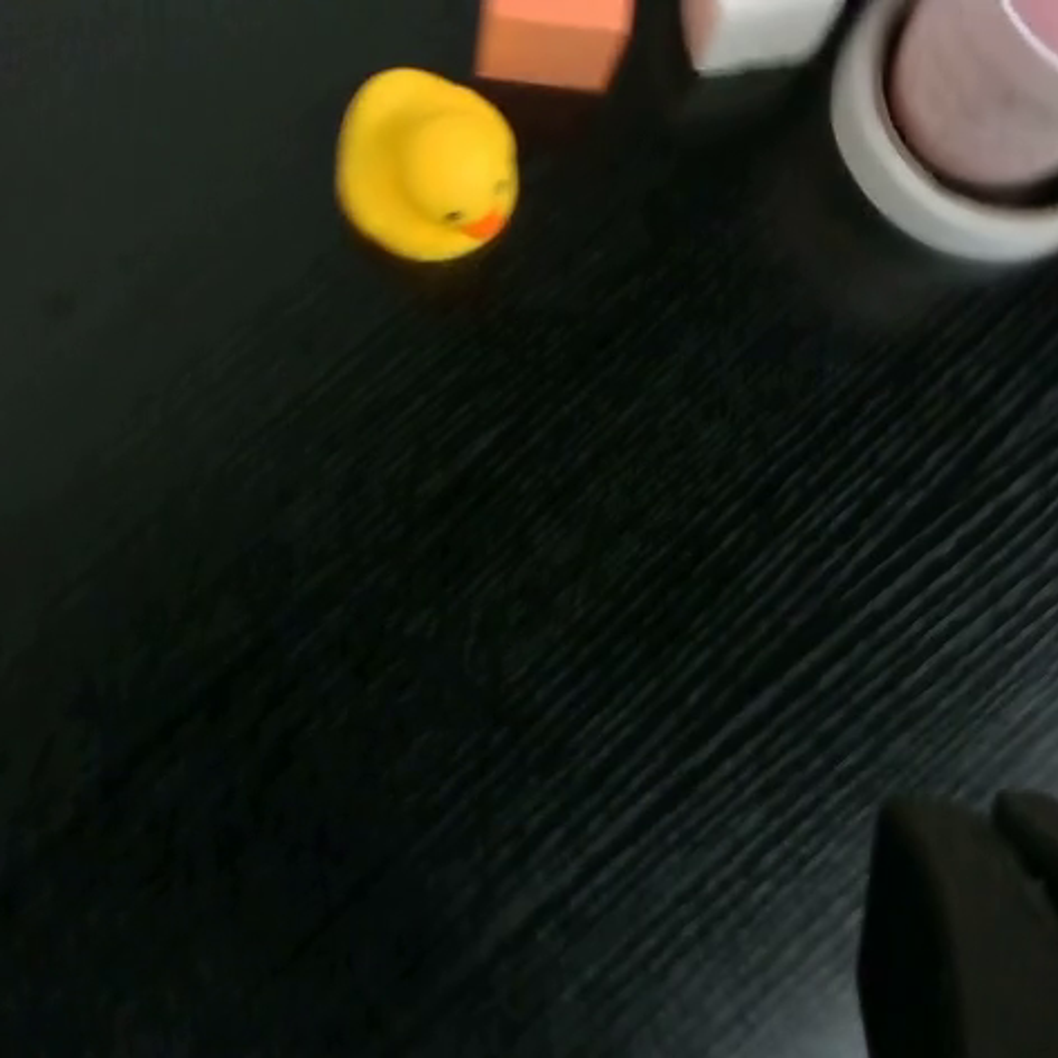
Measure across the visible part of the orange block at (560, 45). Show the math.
Real size: about 4.1 cm
Edge pixels: (478, 45), (624, 45)
Size in pixels = 624 - 478 = 146 px
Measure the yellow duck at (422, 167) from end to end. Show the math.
Real size: about 5.4 cm
Edge pixels: (340, 134), (514, 204)
Size in pixels = sqrt((514 - 340)^2 + (204 - 134)^2) = 188 px
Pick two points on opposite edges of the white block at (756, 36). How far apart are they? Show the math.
Real size: about 3.8 cm
Edge pixels: (687, 36), (826, 36)
Size in pixels = 826 - 687 = 139 px
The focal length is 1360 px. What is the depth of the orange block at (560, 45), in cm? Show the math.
Depth = focal length * real size / size in pixels = 1360 * 4.1 / 146 = 38.2 cm
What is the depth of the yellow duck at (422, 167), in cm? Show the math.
Depth = focal length * real size / size in pixels = 1360 * 5.4 / 188 = 39.1 cm
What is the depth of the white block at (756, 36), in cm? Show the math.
Depth = focal length * real size / size in pixels = 1360 * 3.8 / 139 = 37.2 cm
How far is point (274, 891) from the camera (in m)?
0.350
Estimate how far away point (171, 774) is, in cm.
35.4
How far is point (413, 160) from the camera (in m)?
0.369
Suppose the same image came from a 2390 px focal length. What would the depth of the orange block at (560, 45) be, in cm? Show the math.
Depth = focal length * real size / size in pixels = 2390 * 4.1 / 146 = 67.1 cm
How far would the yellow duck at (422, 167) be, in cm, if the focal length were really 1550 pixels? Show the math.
Depth = focal length * real size / size in pixels = 1550 * 5.4 / 188 = 44.5 cm
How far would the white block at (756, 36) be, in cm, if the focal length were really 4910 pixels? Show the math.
Depth = focal length * real size / size in pixels = 4910 * 3.8 / 139 = 134.2 cm
